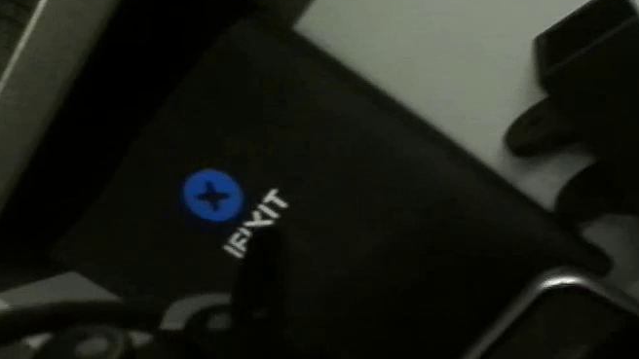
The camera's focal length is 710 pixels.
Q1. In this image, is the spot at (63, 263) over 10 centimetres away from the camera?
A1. Yes

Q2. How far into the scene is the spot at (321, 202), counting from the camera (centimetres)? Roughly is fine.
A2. 25 centimetres

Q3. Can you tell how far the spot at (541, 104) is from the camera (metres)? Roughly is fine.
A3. 0.24 metres

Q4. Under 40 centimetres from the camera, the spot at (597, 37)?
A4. Yes

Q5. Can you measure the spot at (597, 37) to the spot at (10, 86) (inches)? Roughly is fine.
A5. 7 inches

